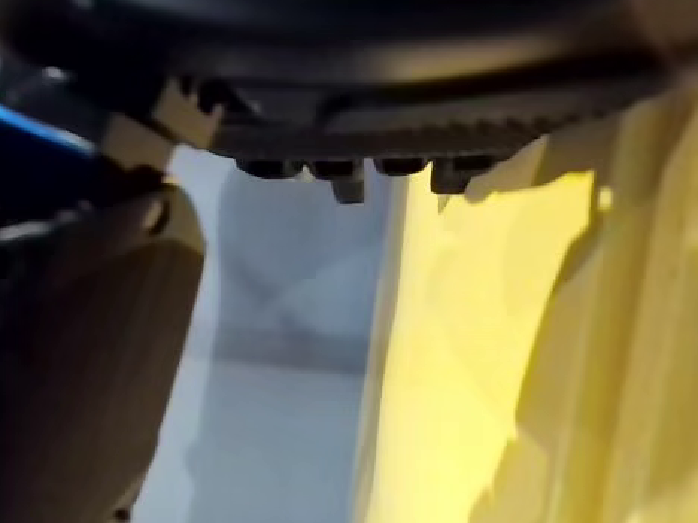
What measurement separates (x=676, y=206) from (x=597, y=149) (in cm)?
1.9

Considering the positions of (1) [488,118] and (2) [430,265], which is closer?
(1) [488,118]

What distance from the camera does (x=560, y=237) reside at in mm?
98

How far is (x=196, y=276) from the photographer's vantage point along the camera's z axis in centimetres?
6.6

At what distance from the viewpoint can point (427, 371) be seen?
0.186 m

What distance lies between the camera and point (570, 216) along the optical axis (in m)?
0.095

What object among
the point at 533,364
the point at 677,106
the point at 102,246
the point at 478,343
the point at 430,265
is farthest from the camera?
the point at 430,265

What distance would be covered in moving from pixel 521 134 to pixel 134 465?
0.246ft

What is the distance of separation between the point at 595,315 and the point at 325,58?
6.8cm

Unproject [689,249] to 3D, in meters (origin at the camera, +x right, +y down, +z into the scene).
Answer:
(0.053, -0.002, 0.073)

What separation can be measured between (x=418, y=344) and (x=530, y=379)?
0.105 metres

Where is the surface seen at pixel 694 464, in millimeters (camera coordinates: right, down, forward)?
(51, 30, 69)

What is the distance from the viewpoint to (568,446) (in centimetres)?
8.8

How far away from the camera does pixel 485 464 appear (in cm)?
12.7

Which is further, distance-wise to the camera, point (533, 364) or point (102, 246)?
point (533, 364)

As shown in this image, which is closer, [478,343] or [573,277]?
[573,277]

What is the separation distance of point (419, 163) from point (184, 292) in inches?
2.35

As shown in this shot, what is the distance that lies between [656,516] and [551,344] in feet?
0.117

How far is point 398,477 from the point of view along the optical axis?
0.218 m

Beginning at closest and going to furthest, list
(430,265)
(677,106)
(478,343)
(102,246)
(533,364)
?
(102,246) → (677,106) → (533,364) → (478,343) → (430,265)

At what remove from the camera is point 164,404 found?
0.070 metres

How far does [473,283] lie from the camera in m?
0.146

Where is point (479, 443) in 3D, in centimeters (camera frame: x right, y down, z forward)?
(3.8, 5.3, 13.2)
